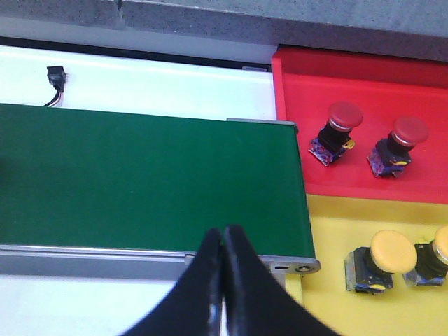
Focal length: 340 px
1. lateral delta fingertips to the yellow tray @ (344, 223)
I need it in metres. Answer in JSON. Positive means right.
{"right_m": 0.131}
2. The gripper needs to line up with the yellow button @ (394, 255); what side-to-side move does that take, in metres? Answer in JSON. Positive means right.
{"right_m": 0.138}
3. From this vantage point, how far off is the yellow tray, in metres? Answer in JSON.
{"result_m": 0.385}
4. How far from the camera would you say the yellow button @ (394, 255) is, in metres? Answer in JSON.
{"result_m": 0.286}
